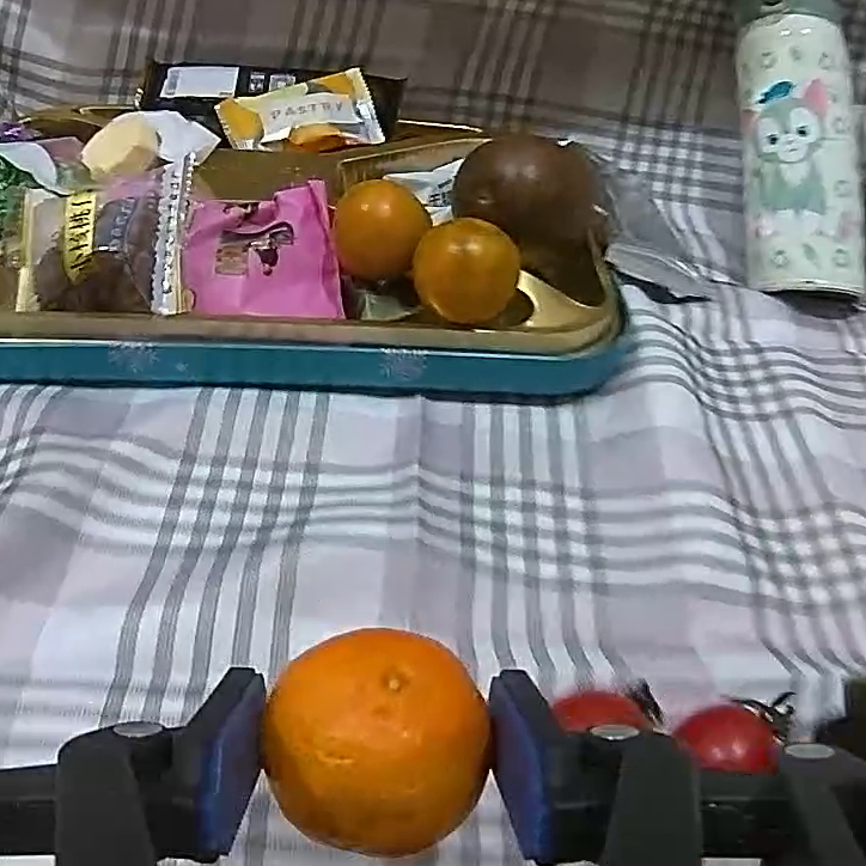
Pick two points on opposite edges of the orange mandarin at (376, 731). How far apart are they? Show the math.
True size ~ 3.7 cm
Edges: (376, 628), (376, 858)
Size in pixels = 858 - 628 = 230 px
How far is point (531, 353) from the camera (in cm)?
31.7
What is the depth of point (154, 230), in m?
0.308
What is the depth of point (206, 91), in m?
0.424
